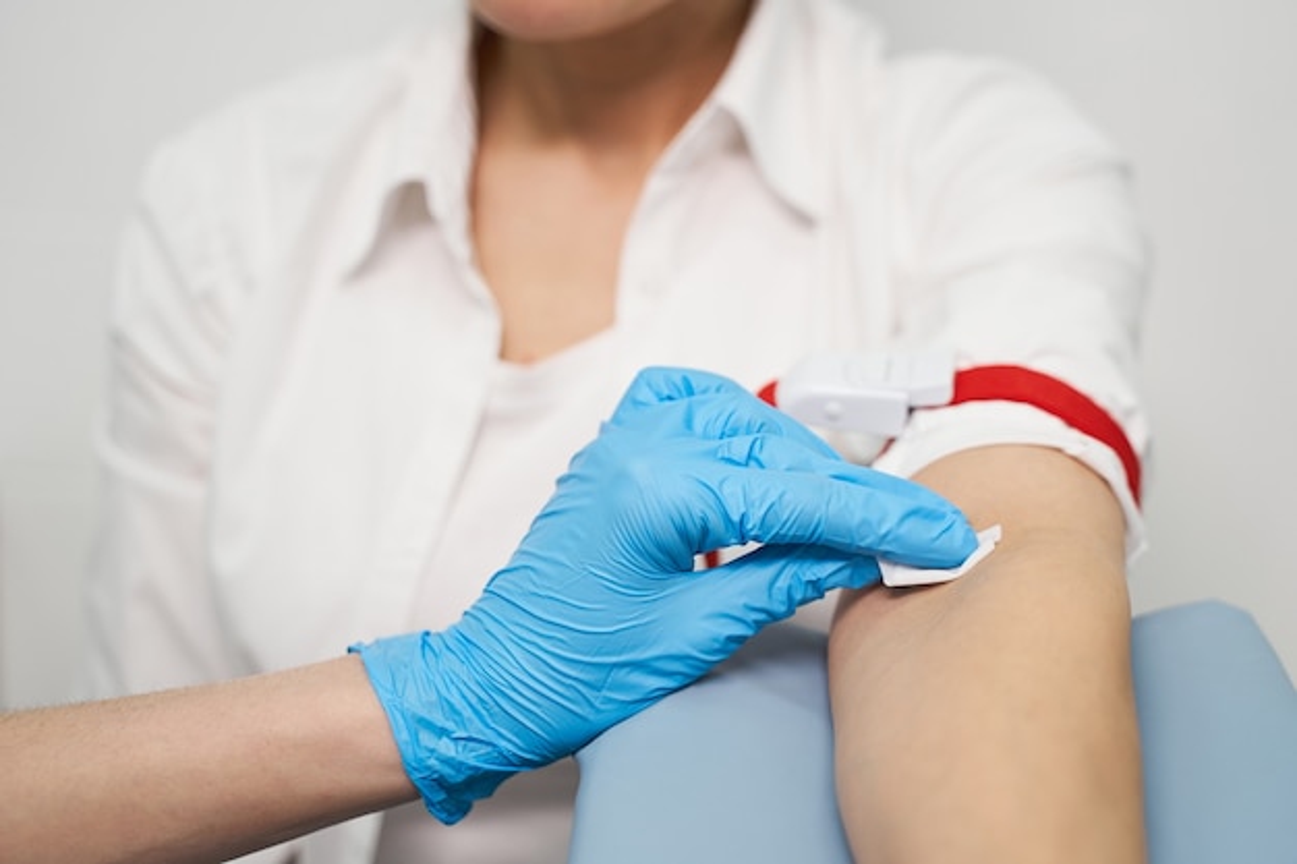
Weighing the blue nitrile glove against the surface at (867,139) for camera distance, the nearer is the blue nitrile glove.
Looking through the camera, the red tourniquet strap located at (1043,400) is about 70.0 cm away.
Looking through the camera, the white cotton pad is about 65.3 cm away.
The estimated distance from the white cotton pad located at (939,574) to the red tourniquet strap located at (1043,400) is 8.0 cm.
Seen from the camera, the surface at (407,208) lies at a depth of 88.8 cm.
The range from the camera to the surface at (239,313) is 88.8 cm.
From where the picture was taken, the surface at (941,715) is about 59.7 cm away.
